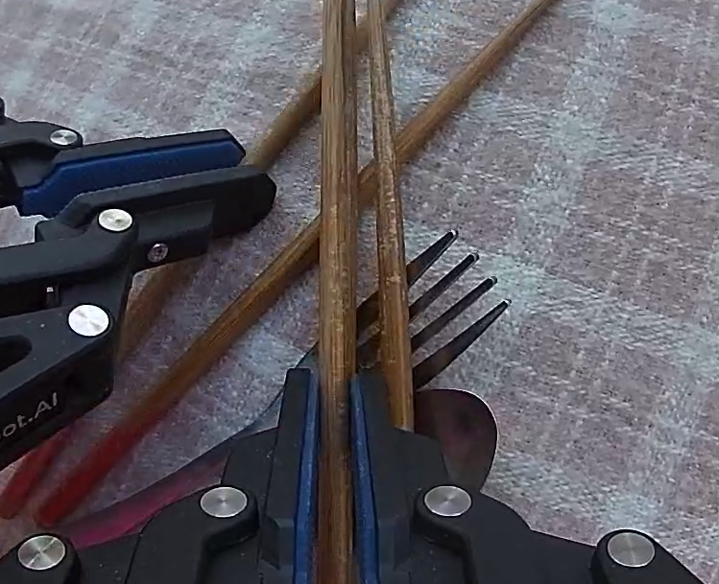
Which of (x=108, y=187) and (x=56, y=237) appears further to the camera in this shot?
(x=108, y=187)

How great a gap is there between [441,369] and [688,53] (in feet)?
0.34

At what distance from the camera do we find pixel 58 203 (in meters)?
0.12

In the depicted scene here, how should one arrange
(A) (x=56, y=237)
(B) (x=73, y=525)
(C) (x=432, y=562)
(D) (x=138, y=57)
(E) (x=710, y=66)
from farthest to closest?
1. (D) (x=138, y=57)
2. (B) (x=73, y=525)
3. (E) (x=710, y=66)
4. (A) (x=56, y=237)
5. (C) (x=432, y=562)

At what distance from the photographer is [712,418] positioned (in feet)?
0.38

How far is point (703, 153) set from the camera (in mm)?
125

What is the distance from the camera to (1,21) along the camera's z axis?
0.673ft

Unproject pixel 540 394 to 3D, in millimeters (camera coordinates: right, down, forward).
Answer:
(41, 24, 128)

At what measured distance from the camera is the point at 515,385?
130mm

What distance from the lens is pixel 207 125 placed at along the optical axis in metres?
0.16

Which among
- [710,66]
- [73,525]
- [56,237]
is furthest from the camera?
[73,525]

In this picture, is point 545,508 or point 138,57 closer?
point 545,508

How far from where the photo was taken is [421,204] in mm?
143

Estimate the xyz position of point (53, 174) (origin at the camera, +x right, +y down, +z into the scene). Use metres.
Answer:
(-0.069, -0.026, 0.119)

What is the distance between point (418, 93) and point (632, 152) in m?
0.06

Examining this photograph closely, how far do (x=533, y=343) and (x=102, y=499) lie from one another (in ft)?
0.41

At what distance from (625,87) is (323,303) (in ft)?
0.30

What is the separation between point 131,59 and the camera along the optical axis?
17.7 centimetres

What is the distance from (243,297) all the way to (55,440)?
0.08m

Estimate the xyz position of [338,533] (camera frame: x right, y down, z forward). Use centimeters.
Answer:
(-0.4, 5.0, 11.6)

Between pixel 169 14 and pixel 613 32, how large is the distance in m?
0.14

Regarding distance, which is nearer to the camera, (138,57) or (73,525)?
(73,525)

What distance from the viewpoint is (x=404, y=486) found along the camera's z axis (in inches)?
3.45
